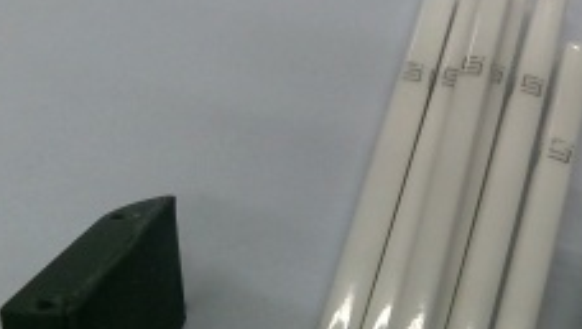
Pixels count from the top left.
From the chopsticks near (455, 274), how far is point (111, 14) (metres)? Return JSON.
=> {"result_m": 0.105}
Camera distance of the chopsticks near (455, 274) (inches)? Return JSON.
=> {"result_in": 3.8}
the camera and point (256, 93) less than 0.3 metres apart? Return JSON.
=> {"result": true}
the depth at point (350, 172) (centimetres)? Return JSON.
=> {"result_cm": 11.6}
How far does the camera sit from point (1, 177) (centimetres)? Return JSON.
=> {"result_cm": 12.2}
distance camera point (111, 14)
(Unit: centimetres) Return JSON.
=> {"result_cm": 14.5}
